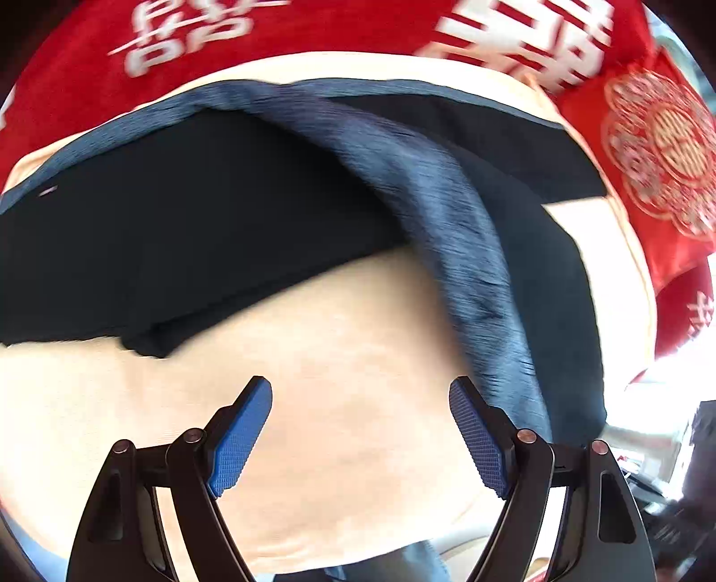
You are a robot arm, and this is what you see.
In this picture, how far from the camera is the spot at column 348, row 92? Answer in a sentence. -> The camera sees the spot at column 348, row 92 at a depth of 18.6 cm.
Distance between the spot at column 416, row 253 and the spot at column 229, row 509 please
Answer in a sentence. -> Between the spot at column 416, row 253 and the spot at column 229, row 509, the distance is 20.2 cm.
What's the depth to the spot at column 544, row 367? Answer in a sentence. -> The range from the camera to the spot at column 544, row 367 is 15.9 cm.
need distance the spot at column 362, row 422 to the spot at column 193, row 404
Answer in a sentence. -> The spot at column 362, row 422 and the spot at column 193, row 404 sit about 10.0 cm from each other.
